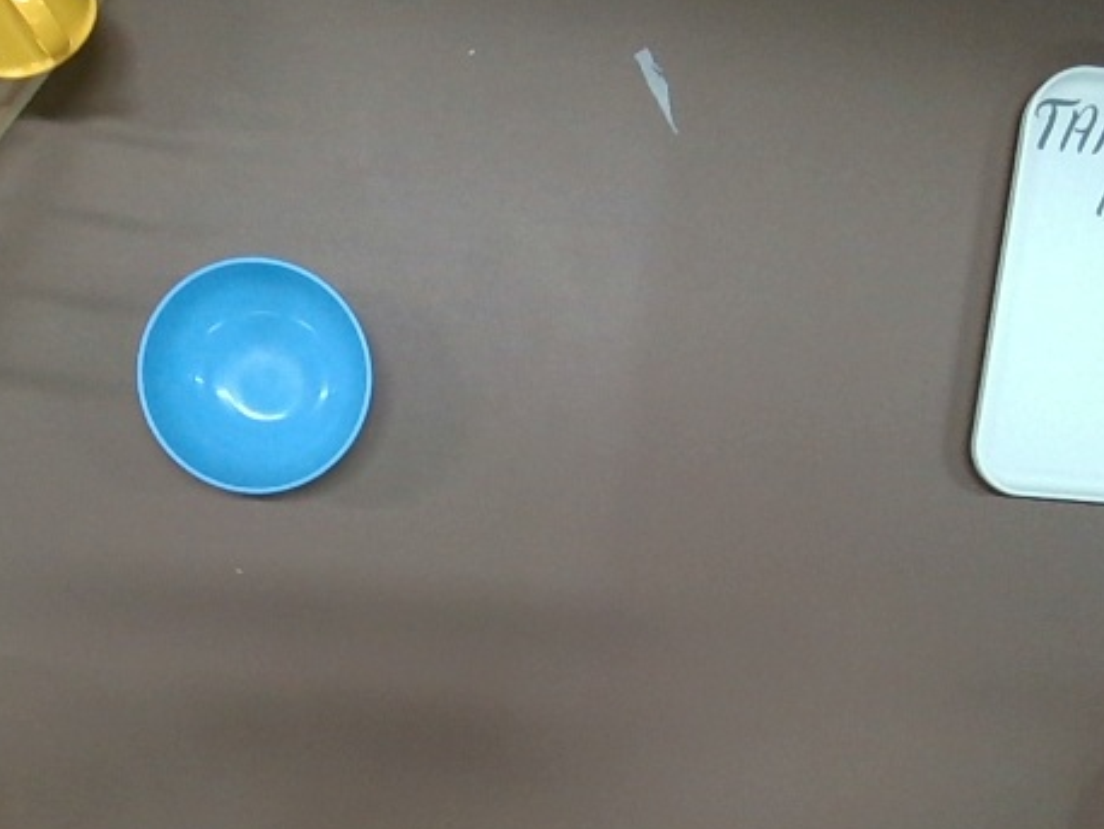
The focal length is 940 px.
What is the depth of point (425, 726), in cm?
62.3
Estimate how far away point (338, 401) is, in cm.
57.6
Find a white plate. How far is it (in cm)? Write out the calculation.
Position in the image: (1083, 394)
Opposite edges: (1081, 68), (1081, 500)
Span in the image = 500 - 68 = 432 px
Real span: about 27.1 cm
Distance = focal length * real span / span in the image = 940 * 27.1 / 432 = 59.0 cm
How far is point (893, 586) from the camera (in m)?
0.618
